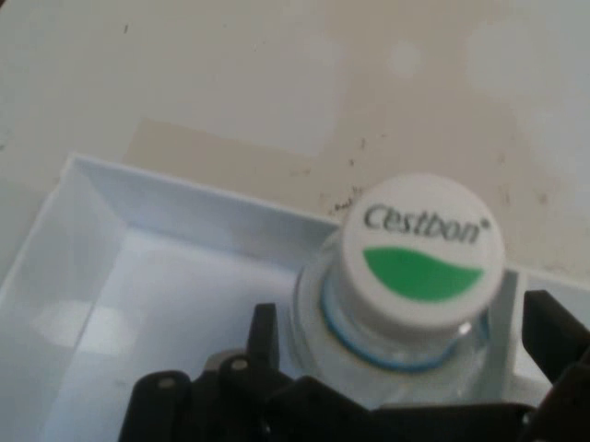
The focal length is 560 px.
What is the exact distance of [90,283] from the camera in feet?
0.93

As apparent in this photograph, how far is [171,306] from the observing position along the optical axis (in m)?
0.29

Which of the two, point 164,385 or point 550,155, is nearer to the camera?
point 164,385

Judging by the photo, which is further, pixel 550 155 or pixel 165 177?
pixel 550 155

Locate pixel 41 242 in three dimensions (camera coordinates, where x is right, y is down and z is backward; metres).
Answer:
(-0.107, 0.009, -0.236)

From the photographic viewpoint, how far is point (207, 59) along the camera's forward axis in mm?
364

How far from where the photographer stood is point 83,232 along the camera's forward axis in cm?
26.6

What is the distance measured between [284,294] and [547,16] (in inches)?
10.08

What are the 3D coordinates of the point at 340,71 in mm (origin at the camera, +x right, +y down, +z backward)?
(29, -96, -357)

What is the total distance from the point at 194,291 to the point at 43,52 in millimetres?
199

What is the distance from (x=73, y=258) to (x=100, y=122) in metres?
0.12

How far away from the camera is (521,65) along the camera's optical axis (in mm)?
355

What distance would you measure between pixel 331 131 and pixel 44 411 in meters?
0.21

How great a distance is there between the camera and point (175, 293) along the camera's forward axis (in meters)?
0.30

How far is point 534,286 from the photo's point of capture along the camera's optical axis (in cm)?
22.7

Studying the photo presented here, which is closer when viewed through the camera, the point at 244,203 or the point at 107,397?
the point at 244,203

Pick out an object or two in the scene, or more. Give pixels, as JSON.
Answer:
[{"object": "water bottle", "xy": [419, 275]}]

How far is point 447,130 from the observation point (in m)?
0.34
